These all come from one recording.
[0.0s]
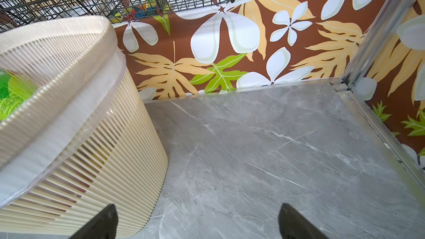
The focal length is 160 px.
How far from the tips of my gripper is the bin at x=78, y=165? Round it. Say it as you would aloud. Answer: fourteen centimetres
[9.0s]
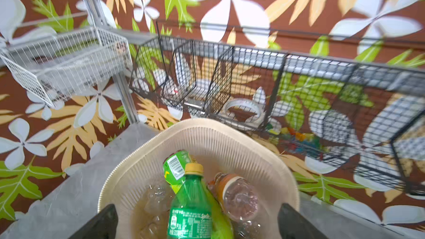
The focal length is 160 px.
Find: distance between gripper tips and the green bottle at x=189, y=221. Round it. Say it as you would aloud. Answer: thirteen centimetres
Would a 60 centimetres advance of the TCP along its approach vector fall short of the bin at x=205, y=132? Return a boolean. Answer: false
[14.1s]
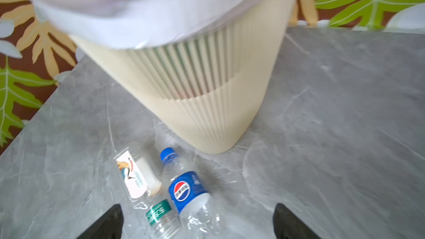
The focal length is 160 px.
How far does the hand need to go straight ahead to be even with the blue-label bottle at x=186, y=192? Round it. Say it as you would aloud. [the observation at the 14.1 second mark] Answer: eleven centimetres
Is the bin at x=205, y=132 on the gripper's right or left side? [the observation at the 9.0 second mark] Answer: right
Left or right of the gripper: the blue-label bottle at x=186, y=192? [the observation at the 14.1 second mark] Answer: left
